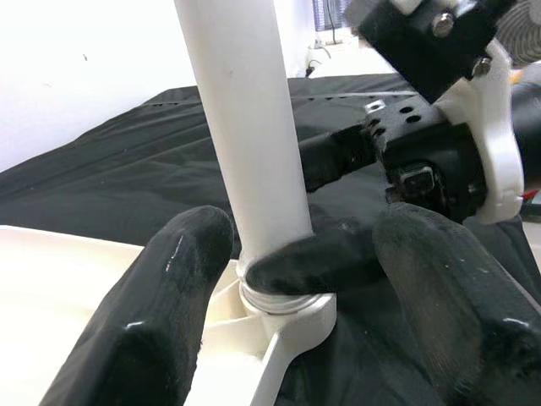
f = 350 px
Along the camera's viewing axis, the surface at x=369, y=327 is 19.6 cm out.
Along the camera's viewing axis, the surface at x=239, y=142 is 13.8 cm out.
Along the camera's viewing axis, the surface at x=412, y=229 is 8.1 cm out.
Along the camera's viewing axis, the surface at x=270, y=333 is 17.2 cm out.
